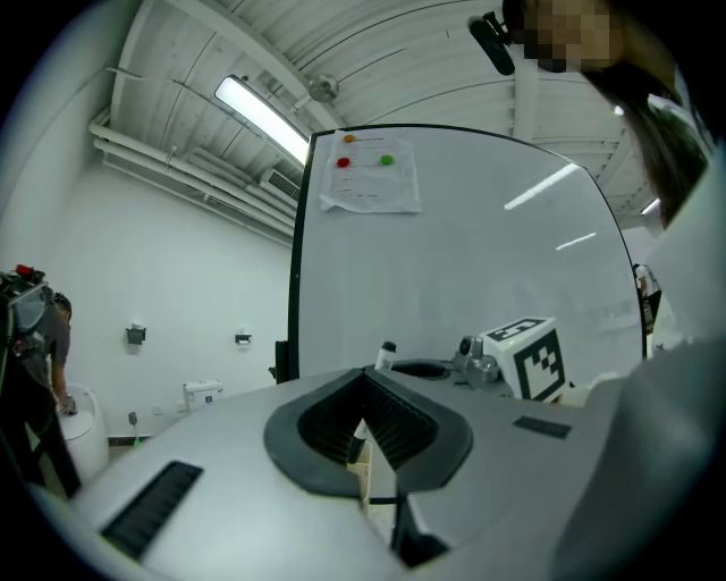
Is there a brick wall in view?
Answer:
No
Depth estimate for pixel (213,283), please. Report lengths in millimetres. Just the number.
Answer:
1547
